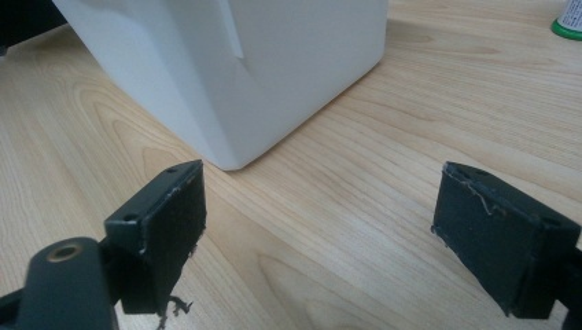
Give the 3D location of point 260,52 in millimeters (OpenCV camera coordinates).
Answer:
(-15, -54, 144)

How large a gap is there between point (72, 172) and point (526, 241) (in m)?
0.251

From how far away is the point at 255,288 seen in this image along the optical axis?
0.427ft

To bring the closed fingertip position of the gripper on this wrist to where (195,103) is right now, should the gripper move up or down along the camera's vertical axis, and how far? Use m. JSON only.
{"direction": "up", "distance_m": 0.035}

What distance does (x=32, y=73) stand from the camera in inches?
13.80

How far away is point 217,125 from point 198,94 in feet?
0.064

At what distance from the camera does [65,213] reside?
181 millimetres

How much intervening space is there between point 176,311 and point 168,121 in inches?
4.75

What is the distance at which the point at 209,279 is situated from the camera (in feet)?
0.447

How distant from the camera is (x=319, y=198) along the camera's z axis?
15.7cm

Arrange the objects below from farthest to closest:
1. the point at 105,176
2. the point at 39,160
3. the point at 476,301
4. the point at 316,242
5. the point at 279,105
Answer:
the point at 39,160 > the point at 105,176 > the point at 279,105 > the point at 316,242 > the point at 476,301

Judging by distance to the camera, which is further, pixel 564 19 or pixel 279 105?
pixel 564 19

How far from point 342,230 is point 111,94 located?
256mm

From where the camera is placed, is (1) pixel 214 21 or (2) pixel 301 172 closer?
(1) pixel 214 21

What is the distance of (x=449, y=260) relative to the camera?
0.407ft

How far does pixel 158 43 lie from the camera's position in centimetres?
11.8

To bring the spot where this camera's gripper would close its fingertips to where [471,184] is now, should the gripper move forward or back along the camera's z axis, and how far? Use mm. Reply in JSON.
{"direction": "back", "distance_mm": 33}

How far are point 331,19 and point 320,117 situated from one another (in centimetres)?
6.0

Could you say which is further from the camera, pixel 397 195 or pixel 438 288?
pixel 397 195

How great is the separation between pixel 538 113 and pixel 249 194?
6.82 inches

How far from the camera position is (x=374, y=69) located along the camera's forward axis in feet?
0.762

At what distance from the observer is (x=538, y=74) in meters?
0.194

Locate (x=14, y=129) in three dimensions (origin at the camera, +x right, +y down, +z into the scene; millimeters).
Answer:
(-247, -31, 265)

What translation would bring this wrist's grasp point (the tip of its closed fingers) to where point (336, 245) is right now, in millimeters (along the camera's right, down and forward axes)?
(13, 31, 25)

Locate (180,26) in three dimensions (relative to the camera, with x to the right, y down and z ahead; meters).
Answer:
(-0.042, -0.053, 0.114)

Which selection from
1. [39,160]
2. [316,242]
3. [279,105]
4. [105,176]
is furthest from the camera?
[39,160]

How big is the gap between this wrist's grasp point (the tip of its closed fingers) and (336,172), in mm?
58
